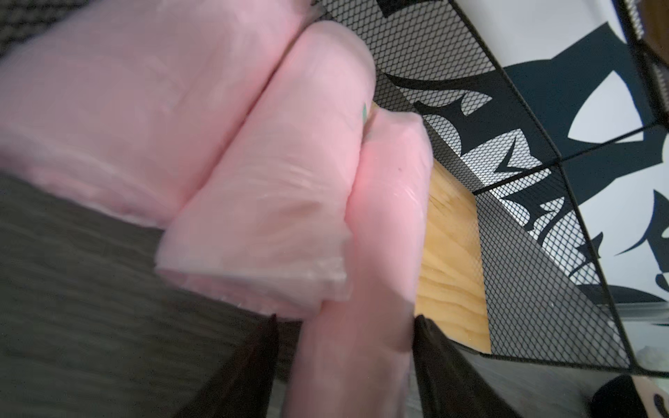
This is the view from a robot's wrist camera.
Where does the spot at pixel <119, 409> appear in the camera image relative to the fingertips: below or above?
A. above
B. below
B
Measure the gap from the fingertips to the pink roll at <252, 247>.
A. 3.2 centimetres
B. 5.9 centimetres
B
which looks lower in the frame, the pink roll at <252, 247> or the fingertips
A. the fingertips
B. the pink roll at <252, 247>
A
